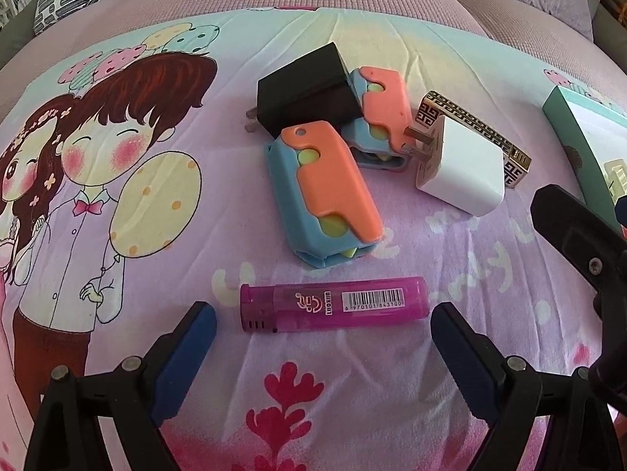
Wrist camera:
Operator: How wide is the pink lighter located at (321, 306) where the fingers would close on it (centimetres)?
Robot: 1.9 centimetres
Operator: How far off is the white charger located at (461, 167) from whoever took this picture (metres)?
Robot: 0.121 metres
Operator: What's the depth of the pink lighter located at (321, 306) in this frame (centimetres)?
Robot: 10.9 centimetres
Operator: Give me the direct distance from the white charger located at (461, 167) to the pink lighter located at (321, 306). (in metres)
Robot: 0.090 metres
